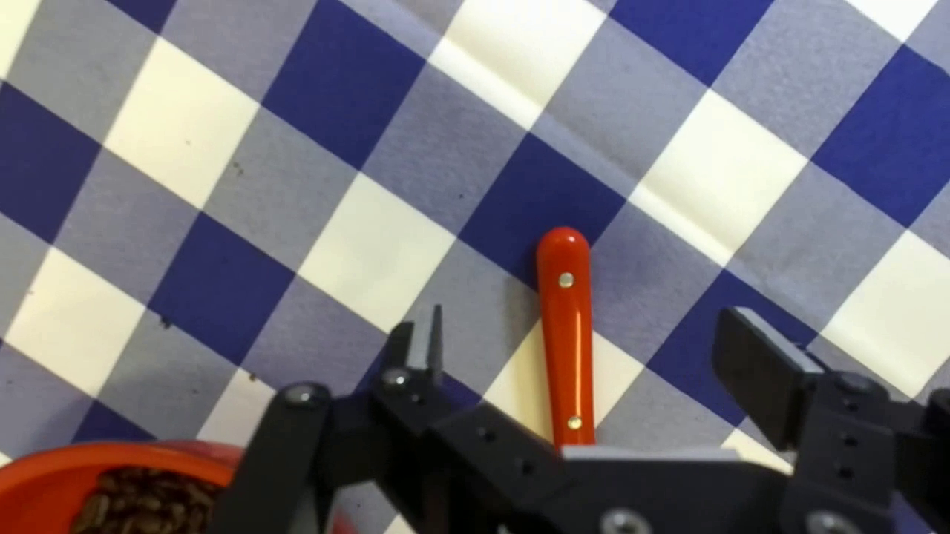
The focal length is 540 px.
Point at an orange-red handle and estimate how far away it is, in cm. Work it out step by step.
Position in the image: (565, 334)
Edge pixels: (562, 228), (570, 445)
Apparent size = sqrt((570 - 562)**2 + (445 - 228)**2) = 217 px
True size ~ 7.6 cm
Distance = focal length * true size / apparent size = 540 * 7.6 / 217 = 18.9 cm
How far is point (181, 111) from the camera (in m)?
0.188
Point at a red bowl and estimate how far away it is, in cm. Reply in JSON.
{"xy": [82, 455], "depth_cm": 14.9}
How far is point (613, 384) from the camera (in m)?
0.192
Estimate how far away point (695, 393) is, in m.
0.191
